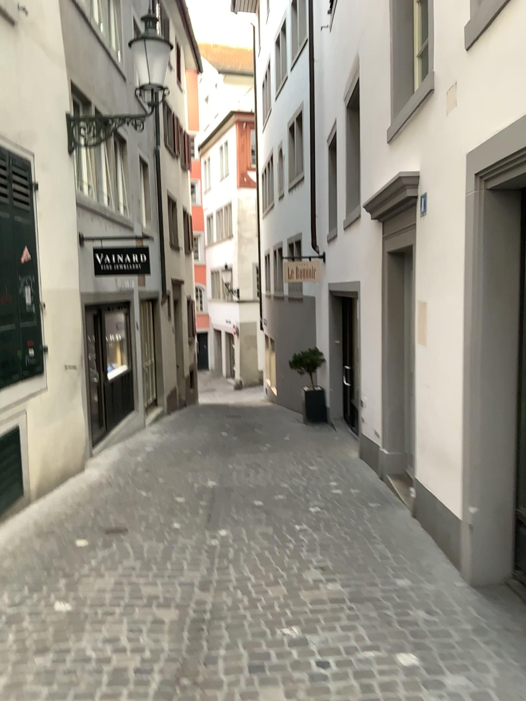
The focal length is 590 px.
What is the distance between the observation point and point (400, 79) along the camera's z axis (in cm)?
472

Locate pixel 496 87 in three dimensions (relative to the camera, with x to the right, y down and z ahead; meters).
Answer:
(1.12, -1.27, 2.84)

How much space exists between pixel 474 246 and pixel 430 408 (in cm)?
149

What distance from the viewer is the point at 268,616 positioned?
123 inches

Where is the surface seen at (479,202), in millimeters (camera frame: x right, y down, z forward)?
(1160, -786, 3158)

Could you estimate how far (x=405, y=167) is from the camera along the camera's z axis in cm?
462

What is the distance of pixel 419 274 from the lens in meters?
4.46

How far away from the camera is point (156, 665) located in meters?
2.66

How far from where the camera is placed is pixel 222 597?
338cm

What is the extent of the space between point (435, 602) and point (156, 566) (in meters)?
1.77

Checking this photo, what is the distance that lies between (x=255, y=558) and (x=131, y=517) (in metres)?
1.40

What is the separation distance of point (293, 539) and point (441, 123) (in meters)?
3.05

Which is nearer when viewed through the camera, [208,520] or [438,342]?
[438,342]

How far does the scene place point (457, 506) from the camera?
3.60m

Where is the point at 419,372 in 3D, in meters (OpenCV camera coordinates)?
(1.21, 0.19, 4.56)

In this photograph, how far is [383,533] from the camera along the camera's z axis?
4.36 meters

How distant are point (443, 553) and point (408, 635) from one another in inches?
45.6

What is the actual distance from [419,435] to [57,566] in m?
2.77

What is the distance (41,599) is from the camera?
3.35m
